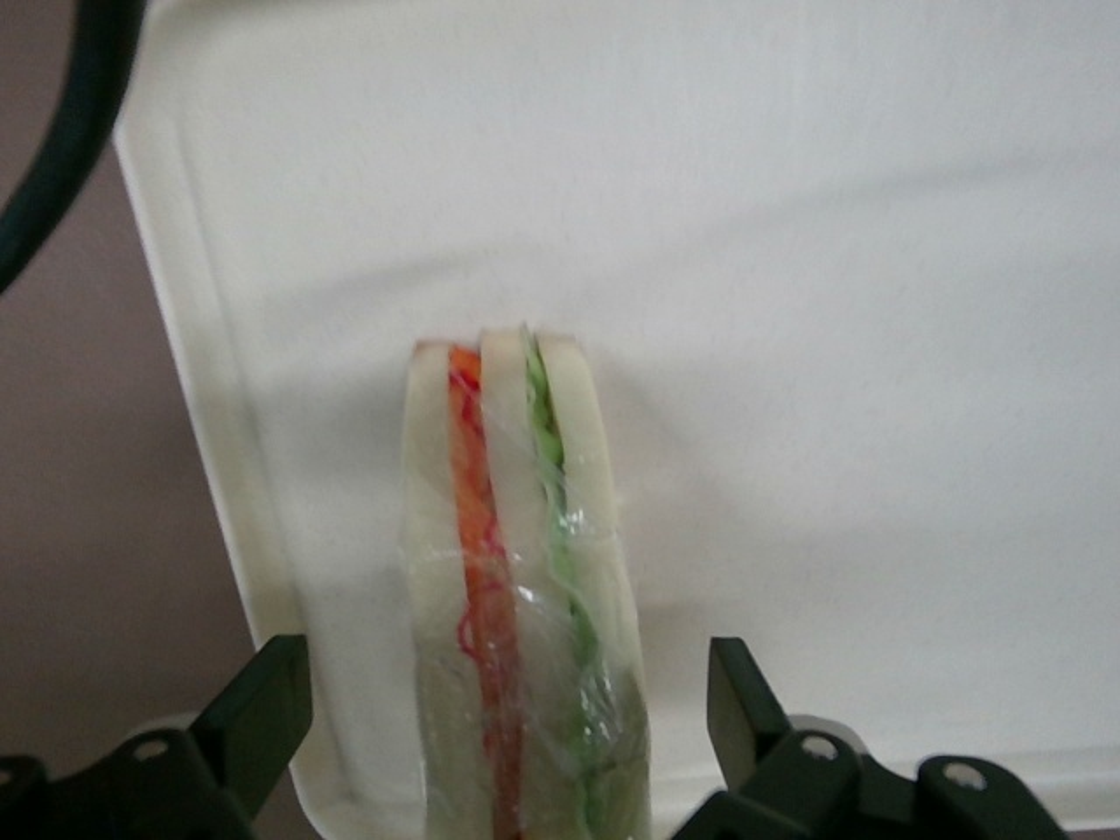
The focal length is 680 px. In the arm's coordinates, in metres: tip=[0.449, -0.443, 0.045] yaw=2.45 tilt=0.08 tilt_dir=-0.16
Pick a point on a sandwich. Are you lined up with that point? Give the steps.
Sandwich: pixel (515, 559)
Spot straight below the gripper: (514, 646)
Gap right in the picture ≈ 0.002 m
Gap up in the picture ≈ 0.028 m
Picture right, in the arm's axes = (cos(yaw), sin(yaw)) = (cos(2.45), sin(2.45)) = (-0.770, 0.638)
Picture up, in the arm's axes = (-sin(yaw), cos(yaw)) = (-0.638, -0.770)
Move = gap right × picture right + gap up × picture up = 0.002 × (-0.770, 0.638) + 0.028 × (-0.638, -0.770) = (-0.019, -0.020) m
Goal = tip + move = (0.449, -0.443) + (-0.019, -0.020) = (0.430, -0.463) m
Length of the move = √((-0.019)² + (-0.020)²) = 0.028 m
Lined up (within 0.02 m)? 0.028 ≥ 0.02, so no
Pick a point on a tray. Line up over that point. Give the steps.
Tray: pixel (840, 317)
Spot straight below the gripper: (514, 646)
Gap right in the picture ≈ 0.084 m
Gap up in the picture ≈ 0.076 m
Picture right, in the arm's axes = (cos(yaw), sin(yaw)) = (cos(2.45), sin(2.45)) = (-0.770, 0.638)
Picture up, in the arm's axes = (-sin(yaw), cos(yaw)) = (-0.638, -0.770)
Move = gap right × picture right + gap up × picture up = 0.084 × (-0.770, 0.638) + 0.076 × (-0.638, -0.770) = (-0.113, -0.005) m
Goal = tip + move = (0.449, -0.443) + (-0.113, -0.005) = (0.336, -0.448) m
Length of the move = √((-0.113)² + (-0.005)²) = 0.113 m
Already lined up (within 0.02 m)? 0.113 ≥ 0.02, so no
